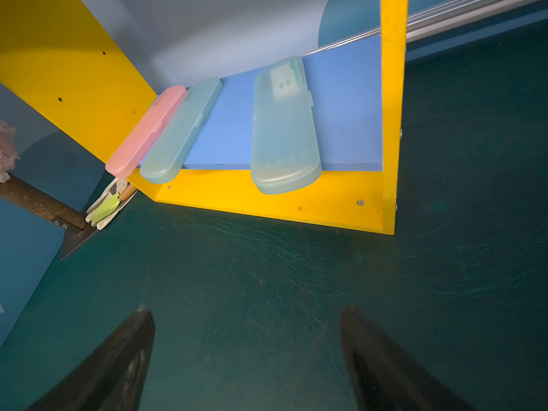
left-right and up-down from the gripper's centerline to the outer frosted case seen at (285, 164) (centimetres; use signs: + is right and down):
4.0, -0.4
the counter pink case seen at (134, 147) approach-axis distance ahead of gripper (centimetres):
35.1
the counter pink case seen at (134, 147) horizontal offset from tool tip (centimetres; use signs: + is right):
-20.4
lateral correction for the blue case seen at (164, 161):
left
